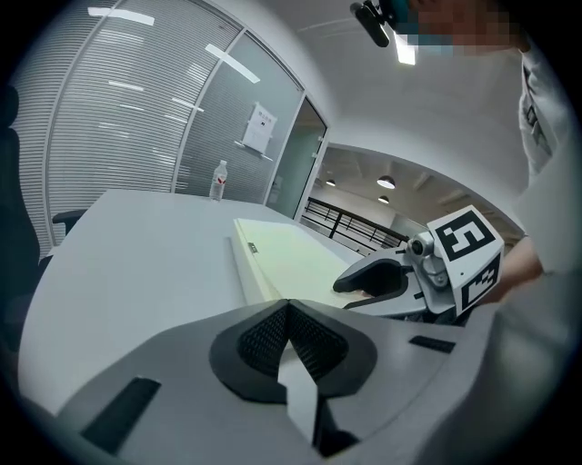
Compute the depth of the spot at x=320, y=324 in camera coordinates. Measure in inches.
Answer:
2.8 in
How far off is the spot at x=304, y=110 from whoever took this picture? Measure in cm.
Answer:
157.6 cm
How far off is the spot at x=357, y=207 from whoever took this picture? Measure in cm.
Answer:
519.2 cm
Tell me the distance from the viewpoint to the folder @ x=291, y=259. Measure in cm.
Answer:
24.9 cm
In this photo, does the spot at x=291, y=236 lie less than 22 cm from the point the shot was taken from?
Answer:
nope
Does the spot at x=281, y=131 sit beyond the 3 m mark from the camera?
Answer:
nope
